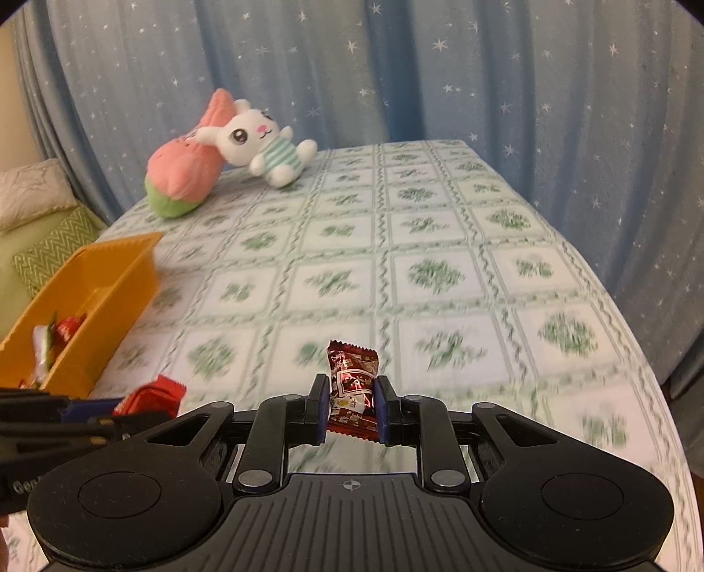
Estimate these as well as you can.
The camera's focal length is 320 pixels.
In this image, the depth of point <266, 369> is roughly 249 mm.
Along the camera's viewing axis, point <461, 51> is 498 mm out.
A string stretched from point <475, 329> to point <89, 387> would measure 371 mm.
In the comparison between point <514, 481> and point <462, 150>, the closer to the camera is point <514, 481>.
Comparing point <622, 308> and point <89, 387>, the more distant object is point <622, 308>.
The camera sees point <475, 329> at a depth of 246 mm.
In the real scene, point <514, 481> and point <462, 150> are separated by 615 mm, point to point.
